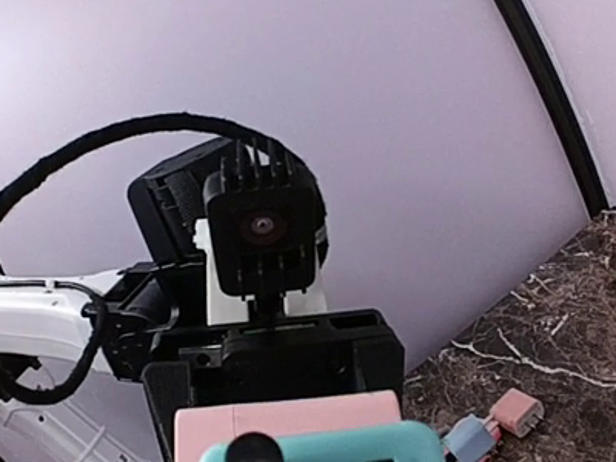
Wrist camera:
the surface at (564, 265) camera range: 71.4 centimetres.
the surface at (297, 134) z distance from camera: 67.8 centimetres.
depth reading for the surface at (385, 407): 13.3 centimetres.
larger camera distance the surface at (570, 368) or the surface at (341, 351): The surface at (570, 368).
